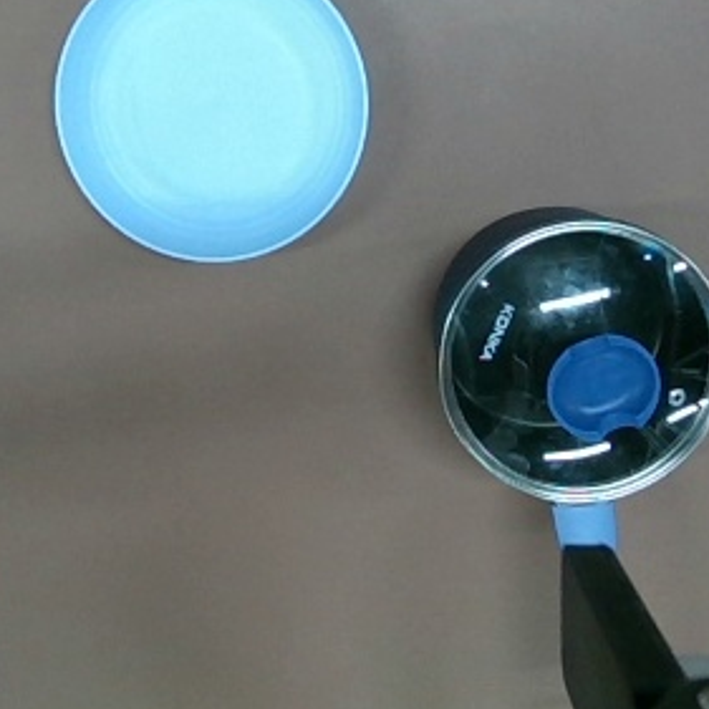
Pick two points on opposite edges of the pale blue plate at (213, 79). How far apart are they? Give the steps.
Physical size ~ 19.8 cm
Opposite edges: (56, 103), (367, 103)
Size in pixels = 367 - 56 = 311 px
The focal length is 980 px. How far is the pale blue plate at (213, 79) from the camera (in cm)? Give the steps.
Depth = focal length * physical size / size in pixels = 980 * 19.8 / 311 = 62.4 cm
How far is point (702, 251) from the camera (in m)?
0.654
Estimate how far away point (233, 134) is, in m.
0.642
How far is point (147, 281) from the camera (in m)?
0.661
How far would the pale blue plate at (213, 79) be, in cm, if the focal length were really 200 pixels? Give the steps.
Depth = focal length * physical size / size in pixels = 200 * 19.8 / 311 = 12.7 cm
